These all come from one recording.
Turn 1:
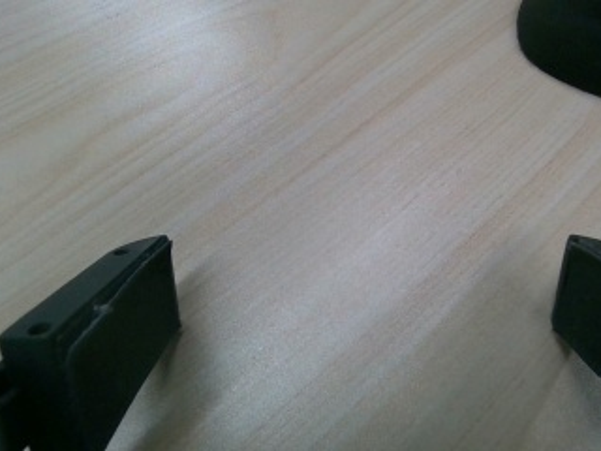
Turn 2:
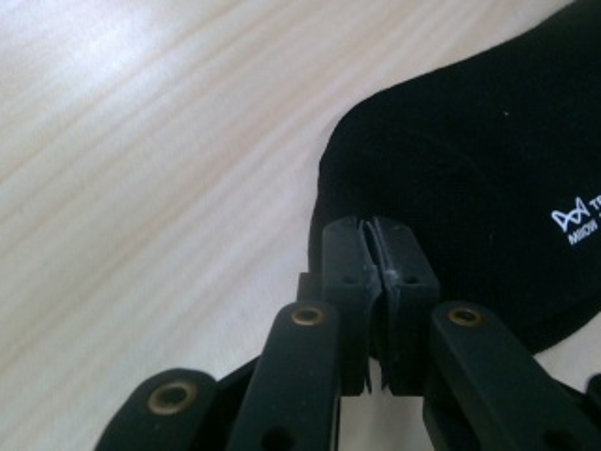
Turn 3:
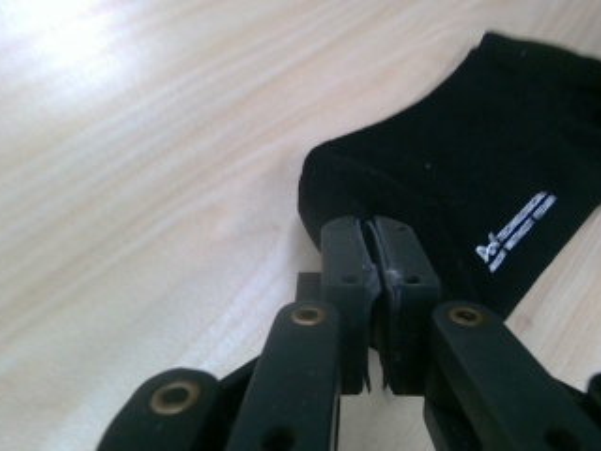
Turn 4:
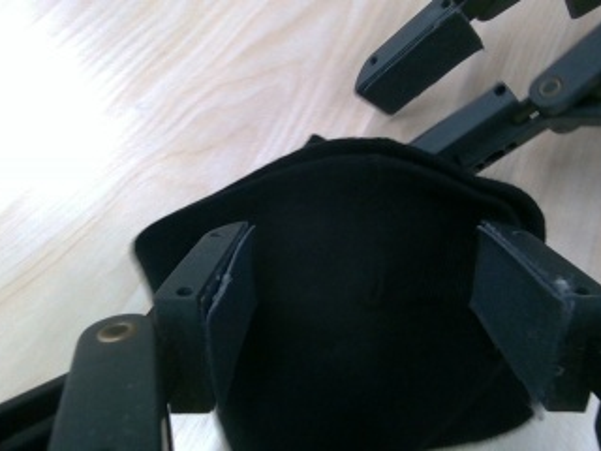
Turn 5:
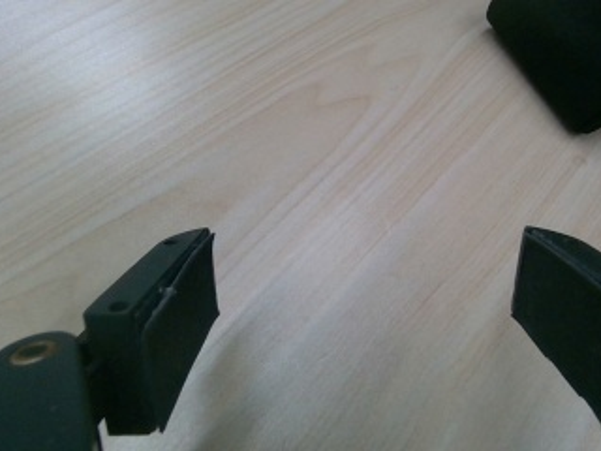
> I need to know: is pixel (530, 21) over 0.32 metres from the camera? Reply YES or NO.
NO.
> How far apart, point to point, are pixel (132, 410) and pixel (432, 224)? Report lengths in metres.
It comes to 0.115 metres.
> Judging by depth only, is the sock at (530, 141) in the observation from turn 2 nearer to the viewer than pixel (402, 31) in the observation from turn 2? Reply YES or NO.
YES.
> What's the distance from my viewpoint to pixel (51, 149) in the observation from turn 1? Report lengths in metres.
0.130 metres or so.
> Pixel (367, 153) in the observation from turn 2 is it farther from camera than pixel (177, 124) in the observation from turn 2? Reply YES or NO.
NO.
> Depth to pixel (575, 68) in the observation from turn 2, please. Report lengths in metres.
Looks like 0.131 metres.
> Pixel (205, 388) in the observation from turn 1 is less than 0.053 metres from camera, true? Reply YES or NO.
NO.
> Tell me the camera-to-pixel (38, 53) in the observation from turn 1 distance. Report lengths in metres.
The camera is 0.149 metres from pixel (38, 53) in the observation from turn 1.
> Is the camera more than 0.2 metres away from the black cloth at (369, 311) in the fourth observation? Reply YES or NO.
NO.
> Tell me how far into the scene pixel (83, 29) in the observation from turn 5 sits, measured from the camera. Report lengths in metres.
I'd estimate 0.196 metres.
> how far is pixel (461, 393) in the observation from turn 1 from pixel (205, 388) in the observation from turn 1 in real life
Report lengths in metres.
It's about 0.060 metres.
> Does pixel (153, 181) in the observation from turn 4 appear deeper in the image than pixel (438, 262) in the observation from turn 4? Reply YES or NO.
YES.
